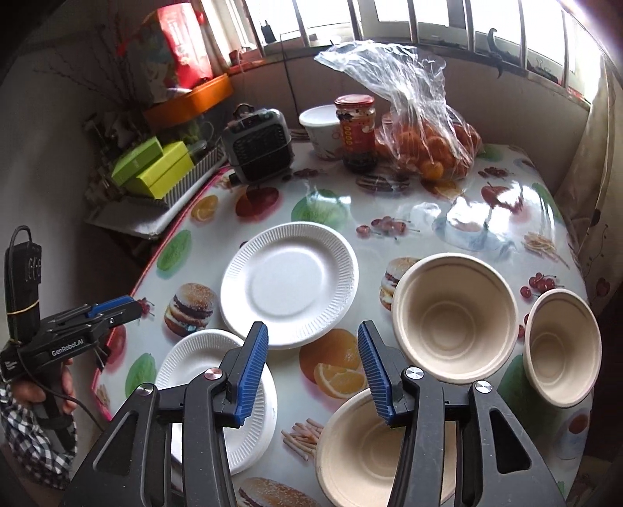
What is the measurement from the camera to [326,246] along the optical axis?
0.31m

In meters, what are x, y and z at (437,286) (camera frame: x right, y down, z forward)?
(0.136, 0.022, 0.231)

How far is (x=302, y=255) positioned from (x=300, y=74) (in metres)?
0.55

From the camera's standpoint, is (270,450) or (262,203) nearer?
(270,450)

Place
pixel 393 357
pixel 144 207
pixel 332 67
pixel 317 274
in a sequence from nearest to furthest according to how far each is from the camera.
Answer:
pixel 393 357, pixel 317 274, pixel 332 67, pixel 144 207

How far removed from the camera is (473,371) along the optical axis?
0.512 ft

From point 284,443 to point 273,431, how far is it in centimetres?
1.9

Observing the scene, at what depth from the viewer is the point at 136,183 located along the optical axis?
1.576 feet

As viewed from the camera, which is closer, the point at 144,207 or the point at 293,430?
the point at 293,430

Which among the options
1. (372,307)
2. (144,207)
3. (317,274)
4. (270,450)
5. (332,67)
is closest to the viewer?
(270,450)

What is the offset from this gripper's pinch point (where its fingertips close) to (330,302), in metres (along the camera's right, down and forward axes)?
(0.020, 0.004, 0.133)

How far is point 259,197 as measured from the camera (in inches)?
16.58

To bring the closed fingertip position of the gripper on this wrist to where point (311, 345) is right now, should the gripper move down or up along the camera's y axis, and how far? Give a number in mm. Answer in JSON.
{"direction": "down", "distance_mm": 50}

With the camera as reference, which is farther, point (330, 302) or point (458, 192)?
point (458, 192)

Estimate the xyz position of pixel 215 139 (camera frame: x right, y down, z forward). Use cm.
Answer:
(-29.0, -38.0, 61.5)

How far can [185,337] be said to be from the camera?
0.27 m

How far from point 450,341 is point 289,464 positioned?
0.680 ft

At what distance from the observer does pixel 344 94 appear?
1.717 ft

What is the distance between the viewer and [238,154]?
375mm

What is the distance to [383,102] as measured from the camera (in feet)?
1.40

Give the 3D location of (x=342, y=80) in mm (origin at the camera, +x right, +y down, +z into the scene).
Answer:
(84, -484, 492)

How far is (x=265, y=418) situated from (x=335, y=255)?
0.20 meters

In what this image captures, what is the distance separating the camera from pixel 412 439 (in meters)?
0.05

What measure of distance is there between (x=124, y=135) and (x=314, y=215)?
0.92 meters

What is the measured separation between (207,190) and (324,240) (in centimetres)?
33.6

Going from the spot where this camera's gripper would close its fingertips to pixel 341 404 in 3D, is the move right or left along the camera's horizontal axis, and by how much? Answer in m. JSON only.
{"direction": "right", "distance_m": 0.029}

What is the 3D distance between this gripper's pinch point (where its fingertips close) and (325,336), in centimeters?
13.1
